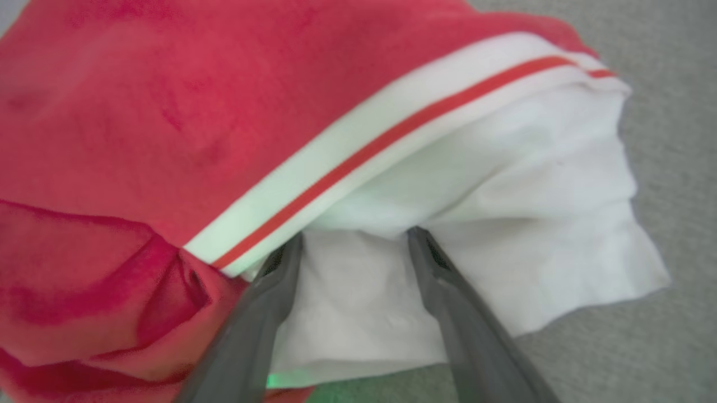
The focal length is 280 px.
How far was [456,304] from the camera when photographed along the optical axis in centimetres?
7.4

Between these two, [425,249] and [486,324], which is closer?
[486,324]

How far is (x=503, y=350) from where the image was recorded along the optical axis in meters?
0.060

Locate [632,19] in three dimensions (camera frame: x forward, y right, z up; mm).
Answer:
(111, 119, 76)

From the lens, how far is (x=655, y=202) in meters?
0.089

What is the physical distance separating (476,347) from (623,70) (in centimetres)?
12.2

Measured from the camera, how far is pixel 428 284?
8.4cm

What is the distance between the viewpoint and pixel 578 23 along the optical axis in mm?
113

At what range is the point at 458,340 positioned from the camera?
2.73 inches

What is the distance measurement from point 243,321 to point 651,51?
0.179m

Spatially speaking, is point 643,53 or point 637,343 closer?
point 637,343

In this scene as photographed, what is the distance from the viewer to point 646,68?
0.340ft

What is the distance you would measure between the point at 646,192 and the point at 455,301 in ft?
0.261

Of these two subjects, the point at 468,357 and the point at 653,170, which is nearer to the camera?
the point at 468,357

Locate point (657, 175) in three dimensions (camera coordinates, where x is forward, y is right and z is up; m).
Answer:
(0.091, 0.105, 0.006)

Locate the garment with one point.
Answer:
(168, 111)

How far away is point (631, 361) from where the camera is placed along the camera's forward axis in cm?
7.7

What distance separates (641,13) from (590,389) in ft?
0.502
